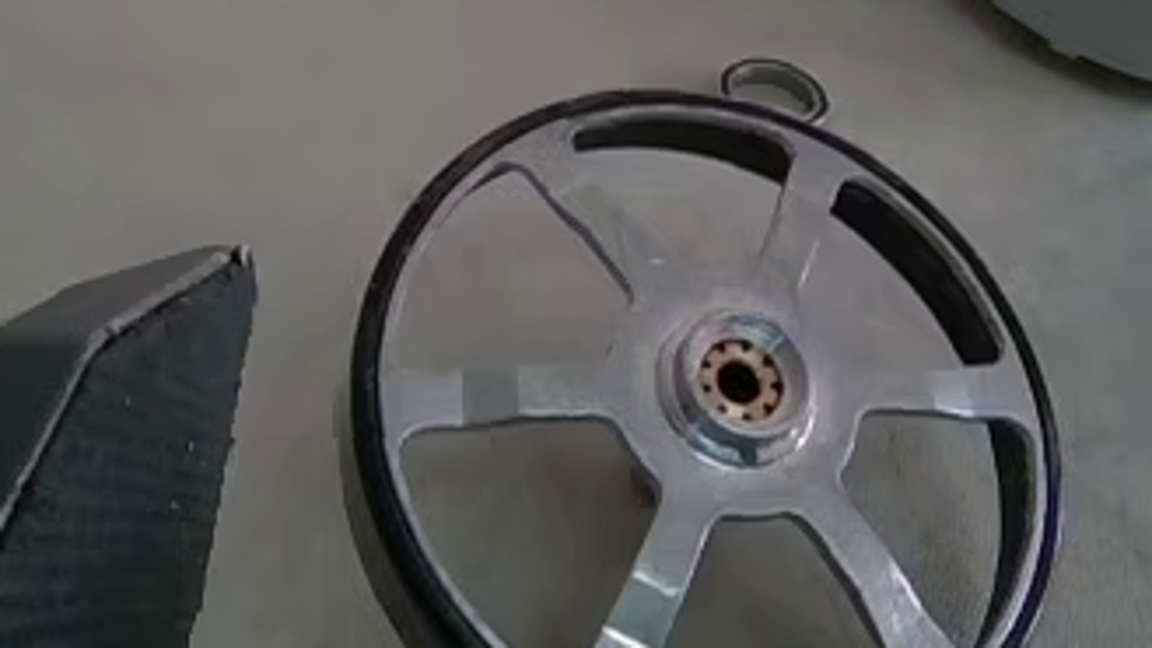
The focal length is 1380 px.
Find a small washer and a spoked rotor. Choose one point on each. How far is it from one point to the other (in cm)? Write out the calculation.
Small washer: pixel (765, 75), depth ≈ 23.0 cm
Spoked rotor: pixel (698, 492), depth ≈ 13.2 cm
Gap across the image ≈ 5.0 cm
Depth gap = 23.0 − 13.2 = 9.8 cm
Total distance = √(gap across the image² + depth gap²) = √(5.0² + 9.8²) = 11.0 cm
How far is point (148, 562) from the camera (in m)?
0.081
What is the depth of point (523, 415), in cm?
13.4
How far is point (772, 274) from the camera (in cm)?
14.6
